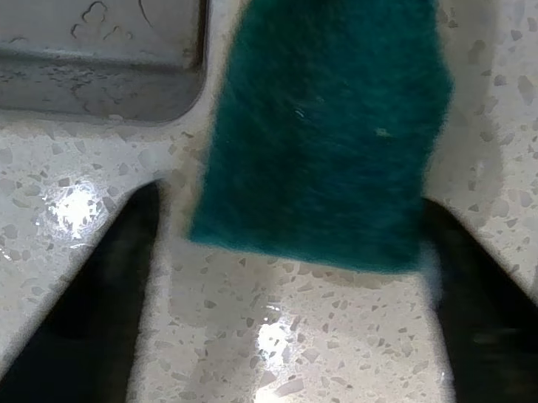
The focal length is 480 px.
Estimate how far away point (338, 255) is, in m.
0.12
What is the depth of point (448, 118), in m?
0.12
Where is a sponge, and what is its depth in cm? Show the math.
Pixel: (321, 113)
Opposite edges: (224, 81), (443, 120)
Apparent size = sqrt((443 - 224)^2 + (120 - 81)^2) = 222 px
True size ≈ 5.0 cm
Depth = focal length * true size / apparent size = 480 * 5.0 / 222 = 10.8 cm
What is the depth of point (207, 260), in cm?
13.6
